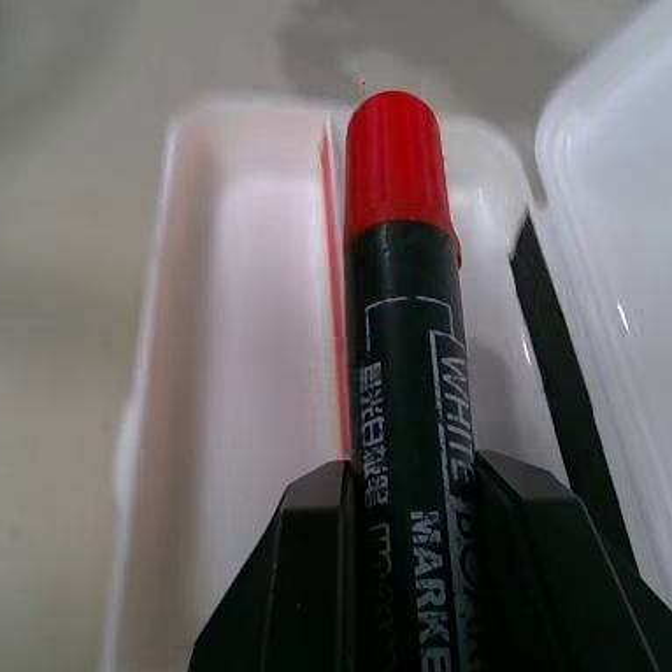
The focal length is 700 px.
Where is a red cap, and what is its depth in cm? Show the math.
Pixel: (393, 150)
Endpoints: (347, 168), (443, 162)
Apparent span = √((443 - 347)² + (168 - 162)²) = 96 px
Physical span ≈ 1.7 cm
Depth = focal length × physical span / apparent span = 700 × 1.7 / 96 = 12.4 cm
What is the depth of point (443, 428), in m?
0.091
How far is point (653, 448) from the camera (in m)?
0.128
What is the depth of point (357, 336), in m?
0.103
